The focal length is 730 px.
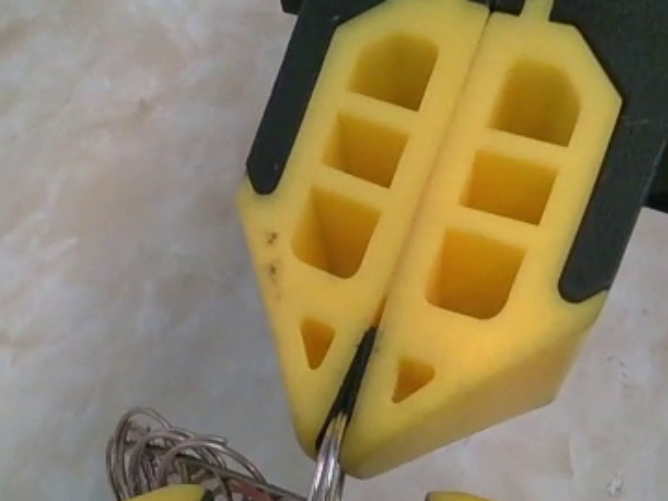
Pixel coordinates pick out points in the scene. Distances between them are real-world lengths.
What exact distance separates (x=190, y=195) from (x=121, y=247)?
1.50 inches

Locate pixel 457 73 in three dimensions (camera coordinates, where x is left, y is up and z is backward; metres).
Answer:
(-0.016, 0.023, -0.098)

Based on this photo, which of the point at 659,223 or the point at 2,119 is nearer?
the point at 659,223

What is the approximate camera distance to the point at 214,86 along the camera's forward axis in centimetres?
36.6

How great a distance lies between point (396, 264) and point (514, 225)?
0.016m

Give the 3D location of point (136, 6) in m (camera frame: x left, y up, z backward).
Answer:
(0.114, 0.141, -0.419)

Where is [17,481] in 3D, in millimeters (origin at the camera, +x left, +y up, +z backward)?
(118, -86, -266)

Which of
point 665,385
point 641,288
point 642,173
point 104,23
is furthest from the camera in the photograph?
point 104,23

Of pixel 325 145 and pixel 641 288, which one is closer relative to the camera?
pixel 325 145

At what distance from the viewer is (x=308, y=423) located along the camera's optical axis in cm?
9.4

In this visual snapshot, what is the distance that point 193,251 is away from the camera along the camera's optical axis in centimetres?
31.0

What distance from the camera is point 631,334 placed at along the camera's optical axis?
0.251 metres

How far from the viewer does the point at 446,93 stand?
0.320 ft

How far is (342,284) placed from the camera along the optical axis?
0.096 metres

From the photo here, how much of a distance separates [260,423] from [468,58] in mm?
190

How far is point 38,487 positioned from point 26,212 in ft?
0.451

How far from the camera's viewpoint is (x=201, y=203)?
0.325 m

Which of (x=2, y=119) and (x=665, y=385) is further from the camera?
(x=2, y=119)

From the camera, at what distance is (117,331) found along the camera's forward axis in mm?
295

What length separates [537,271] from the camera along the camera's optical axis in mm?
90

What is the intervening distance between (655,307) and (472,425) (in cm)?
17.9

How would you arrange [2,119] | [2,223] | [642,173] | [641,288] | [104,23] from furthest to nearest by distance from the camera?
1. [104,23]
2. [2,119]
3. [2,223]
4. [641,288]
5. [642,173]

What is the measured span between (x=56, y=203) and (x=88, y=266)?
0.046 m
